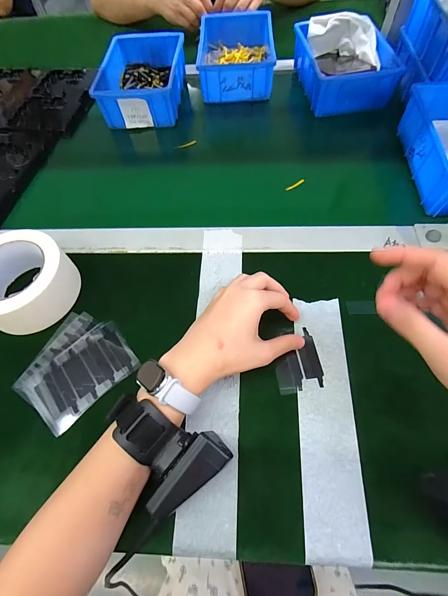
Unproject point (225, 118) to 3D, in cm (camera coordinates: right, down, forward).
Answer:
(0.2, -36.1, 59.1)

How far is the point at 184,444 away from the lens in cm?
24.0

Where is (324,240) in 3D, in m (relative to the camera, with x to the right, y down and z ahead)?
(0.129, -0.075, 0.380)

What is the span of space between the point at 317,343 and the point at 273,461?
124mm

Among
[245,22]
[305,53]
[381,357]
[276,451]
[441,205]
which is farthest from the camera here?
[245,22]

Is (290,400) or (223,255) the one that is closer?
(290,400)

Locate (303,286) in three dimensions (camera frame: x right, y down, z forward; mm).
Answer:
(96, -14, 354)

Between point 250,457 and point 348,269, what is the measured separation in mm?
238

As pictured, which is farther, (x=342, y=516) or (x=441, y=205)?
(x=441, y=205)

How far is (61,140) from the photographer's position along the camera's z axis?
1.720 feet

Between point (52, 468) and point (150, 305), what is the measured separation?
0.31 meters

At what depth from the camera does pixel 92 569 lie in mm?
214

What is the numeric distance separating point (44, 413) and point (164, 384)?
15.9 cm

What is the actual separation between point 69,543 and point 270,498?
6.03 inches

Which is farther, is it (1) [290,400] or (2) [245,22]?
(2) [245,22]

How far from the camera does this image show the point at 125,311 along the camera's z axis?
0.53 metres

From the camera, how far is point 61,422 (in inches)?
11.34

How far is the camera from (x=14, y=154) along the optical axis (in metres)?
0.52

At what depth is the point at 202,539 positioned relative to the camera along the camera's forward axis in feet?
0.79

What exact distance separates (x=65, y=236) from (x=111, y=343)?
16.0cm

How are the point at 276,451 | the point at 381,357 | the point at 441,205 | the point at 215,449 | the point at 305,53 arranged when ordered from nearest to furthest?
1. the point at 215,449
2. the point at 276,451
3. the point at 381,357
4. the point at 441,205
5. the point at 305,53

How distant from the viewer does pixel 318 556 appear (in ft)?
0.76

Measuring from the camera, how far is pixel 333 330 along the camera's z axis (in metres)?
0.32
